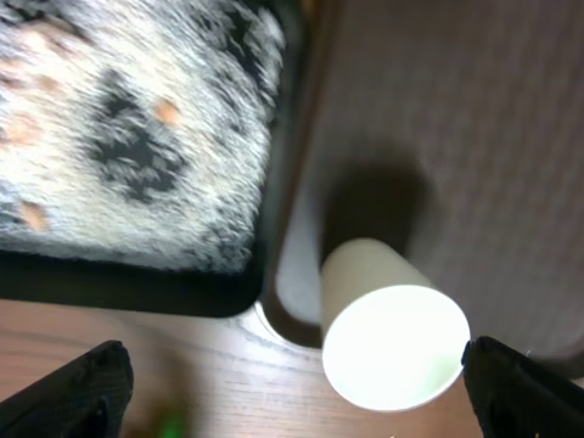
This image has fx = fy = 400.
Question: Give me the direct distance from the surface at (101, 162) to the surface at (509, 371).
Answer: 23.5 cm

Question: How much more depth does the surface at (329, 38) have than the surface at (509, 371)?
Answer: 15.1 cm

Question: Along the viewing direction, how far away is the surface at (150, 170)?
Answer: 24.2 cm

Question: In this picture, how far from the camera is the surface at (101, 162)?
Answer: 23.8 cm

Question: What depth does the camera see the surface at (203, 135) at?
Answer: 23.8 cm

Question: For this image, determine the depth of the surface at (375, 152).
Answer: 25.1 cm

Question: From where this photo was taken, how far away is the surface at (208, 290)?
Answer: 26.2 cm

